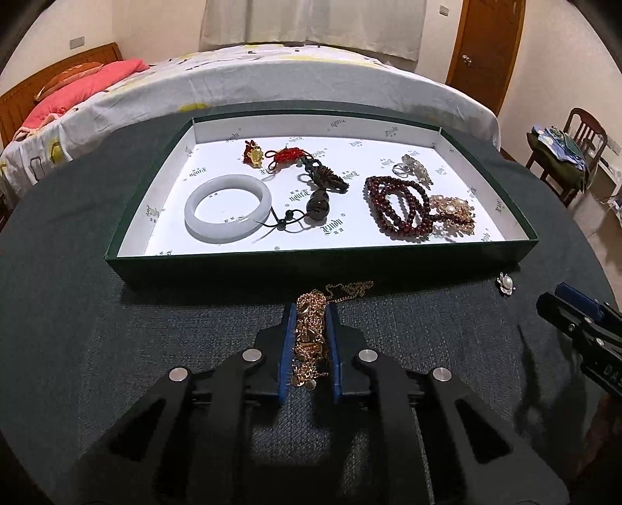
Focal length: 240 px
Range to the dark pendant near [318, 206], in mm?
It's roughly 169 mm from the lens.
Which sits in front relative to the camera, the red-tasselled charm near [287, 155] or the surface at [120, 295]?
The surface at [120, 295], I think.
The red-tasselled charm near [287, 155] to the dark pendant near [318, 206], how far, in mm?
About 79 mm apart.
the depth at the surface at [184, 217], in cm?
About 16.0 cm.
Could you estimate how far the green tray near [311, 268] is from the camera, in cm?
Estimated at 12.5 cm.
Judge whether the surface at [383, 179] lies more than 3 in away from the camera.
Yes
